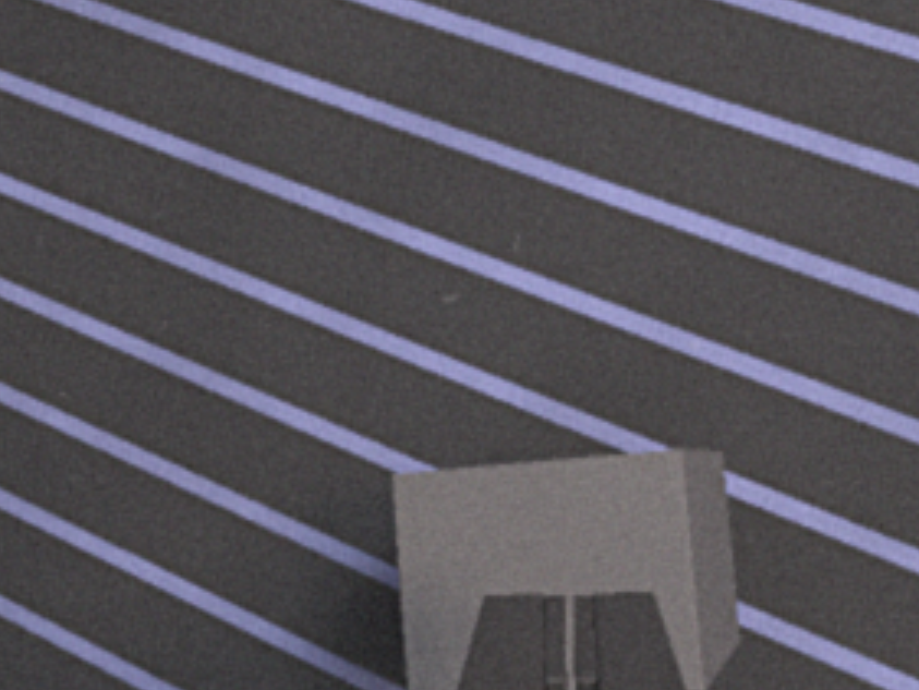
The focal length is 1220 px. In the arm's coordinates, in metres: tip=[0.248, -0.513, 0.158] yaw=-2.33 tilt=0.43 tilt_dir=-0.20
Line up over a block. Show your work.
Block: pixel (564, 551)
Going straight down, the gripper lands at: (648, 599)
Error right in the image ≈ -0.015 m
Error up in the image ≈ 0.008 m
Image right, in the arm's axes = (cos(yaw), sin(yaw)) = (cos(-2.33), sin(-2.33)) = (-0.688, -0.725)
Image up, in the arm's axes = (-sin(yaw), cos(yaw)) = (0.725, -0.688)
Move = error right × image right + error up × image up = -0.015 × (-0.688, -0.725) + 0.008 × (0.725, -0.688) = (0.016, 0.005) m
New position = tip + move = (0.248, -0.513) + (0.016, 0.005) = (0.264, -0.508) m
Length of the move = √(0.016² + 0.005²) = 0.017 m
Lined up already (within 0.02 m)? 0.017 < 0.02, so yes
